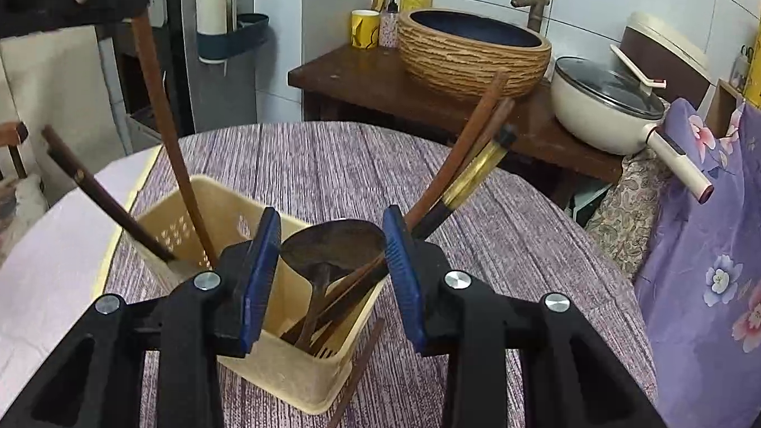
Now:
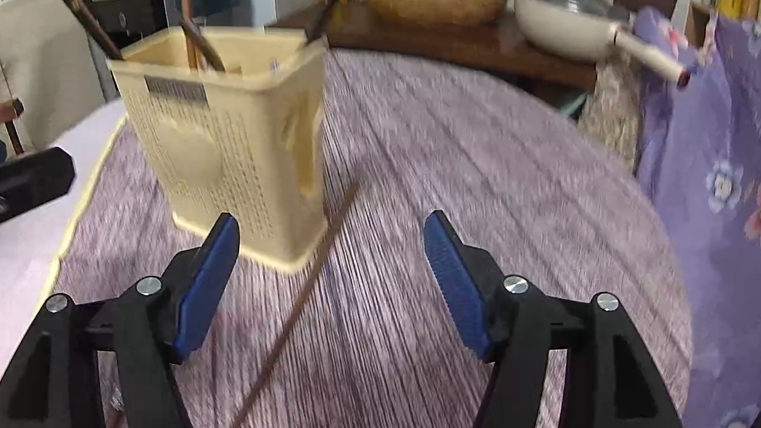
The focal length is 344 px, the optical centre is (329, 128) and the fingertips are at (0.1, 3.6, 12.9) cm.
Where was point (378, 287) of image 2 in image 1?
out of view
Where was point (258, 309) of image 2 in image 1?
out of view
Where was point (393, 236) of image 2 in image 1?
[412, 381]
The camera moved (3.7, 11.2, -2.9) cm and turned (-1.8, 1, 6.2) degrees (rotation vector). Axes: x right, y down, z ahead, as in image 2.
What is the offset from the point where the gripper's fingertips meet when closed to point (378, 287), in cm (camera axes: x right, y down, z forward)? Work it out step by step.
In image 1: out of view, so can't triangulate
Depth ≈ 21.9 cm
Right of the camera ≈ 3.4 cm
Down from the camera ≈ 11.1 cm
Offset = (right, down, depth) - fingertips = (3.4, 11.1, 21.9) - (0.1, 3.6, 12.9) = (3.3, 7.5, 9.0) cm
Between the fingers? no
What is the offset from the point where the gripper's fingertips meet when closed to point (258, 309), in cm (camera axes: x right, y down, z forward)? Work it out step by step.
In image 1: out of view, so can't triangulate
Depth ≈ 20.8 cm
Right of the camera ≈ -4.9 cm
Down from the camera ≈ 12.4 cm
Offset = (right, down, depth) - fingertips = (-4.9, 12.4, 20.8) - (0.1, 3.6, 12.9) = (-5.0, 8.8, 7.9) cm
Between the fingers? no
